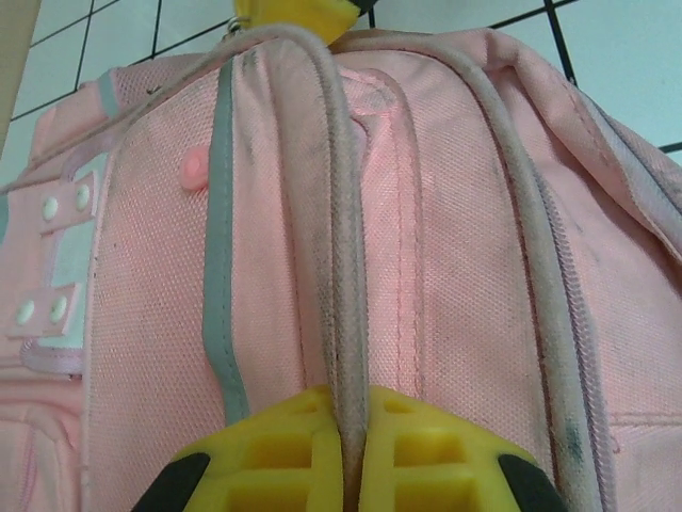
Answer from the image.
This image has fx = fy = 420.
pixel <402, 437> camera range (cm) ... 7.1
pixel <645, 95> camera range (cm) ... 19.6
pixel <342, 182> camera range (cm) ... 9.3
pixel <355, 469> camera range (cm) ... 6.9
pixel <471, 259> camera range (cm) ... 10.8
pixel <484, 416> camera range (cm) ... 9.9
